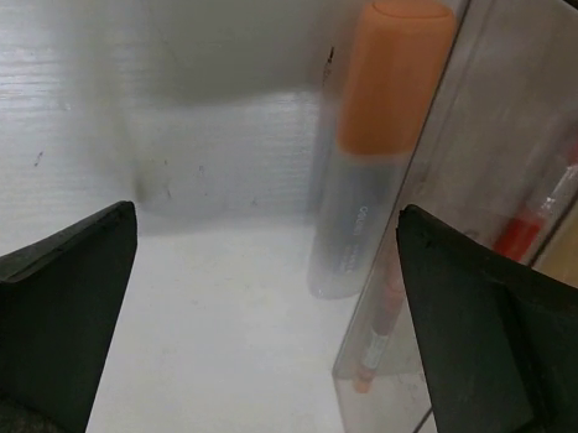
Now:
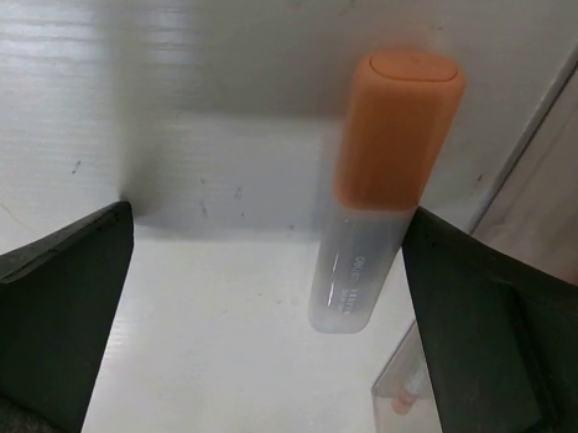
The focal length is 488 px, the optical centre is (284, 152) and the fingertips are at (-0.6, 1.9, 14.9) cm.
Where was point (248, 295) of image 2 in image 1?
[217, 281]
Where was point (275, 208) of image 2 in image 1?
[237, 184]
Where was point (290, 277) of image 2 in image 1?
[257, 257]
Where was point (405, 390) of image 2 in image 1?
[362, 365]
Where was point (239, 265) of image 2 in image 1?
[206, 249]
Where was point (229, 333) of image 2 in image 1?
[200, 326]
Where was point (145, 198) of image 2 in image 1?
[107, 186]
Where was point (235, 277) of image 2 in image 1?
[203, 263]
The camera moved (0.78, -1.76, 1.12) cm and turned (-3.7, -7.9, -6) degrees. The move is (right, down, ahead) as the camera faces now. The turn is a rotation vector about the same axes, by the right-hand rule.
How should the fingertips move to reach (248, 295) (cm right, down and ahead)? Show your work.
In image 1: (217, 281)
Lens distortion: small
Corrected for the turn = (217, 281) rotated by (3.7, 7.9, 6) degrees = (274, 243)
Parallax in y = 243 − 295 = -52 px
Pixels from centre = 243 − 152 = 91 px
Depth = (focal length × move down − pixels from centre × move ahead) ÷ parallax = (488 × (-1.76) − 91 × 1.12) ÷ (-52) = (-858.88 − 101.92) ÷ (-52) = -960.8 ÷ (-52) = 18.5 cm
Right of the camera = (x − centre x) × depth ÷ focal length = (248 − 284) × 18.5 ÷ 488 = -1.4 cm
Down from the camera = (y − centre y) × depth ÷ focal length = (295 − 152) × 18.5 ÷ 488 = 5.4 cm
From the fingertips = (right, down, depth) − fingertips = (-1.4, 5.4, 18.5) − (-0.6, 1.9, 14.9) = (-0.8, 3.5, 3.6) cm
Between the fingers? no
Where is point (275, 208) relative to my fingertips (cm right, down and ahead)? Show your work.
In image 1: (237, 184)
Lens distortion: small
Corrected for the turn = (237, 184) rotated by (3.7, 7.9, 6) degrees = (303, 151)
Parallax in y = 151 − 208 = -57 px
Pixels from centre = 151 − 152 = -1 px
Depth = (focal length × move down − pixels from centre × move ahead) ÷ parallax = (488 × (-1.76) − (-1) × 1.12) ÷ (-57) = (-858.88 − (-1.12)) ÷ (-57) = -857.76 ÷ (-57) = 15.0 cm
Right of the camera = (x − centre x) × depth ÷ focal length = (275 − 284) × 15.0 ÷ 488 = -0.3 cm
Down from the camera = (y − centre y) × depth ÷ focal length = (208 − 152) × 15.0 ÷ 488 = 1.7 cm
From the fingertips = (right, down, depth) − fingertips = (-0.3, 1.7, 15.0) − (-0.6, 1.9, 14.9) = (0.3, -0.2, 0.1) cm
Between the fingers? yes
